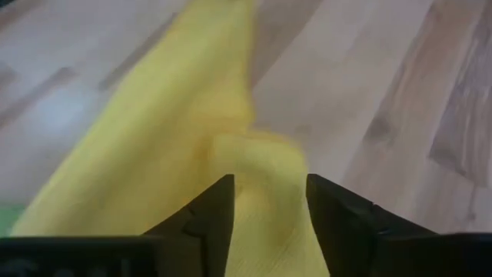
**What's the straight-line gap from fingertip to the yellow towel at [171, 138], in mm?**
83

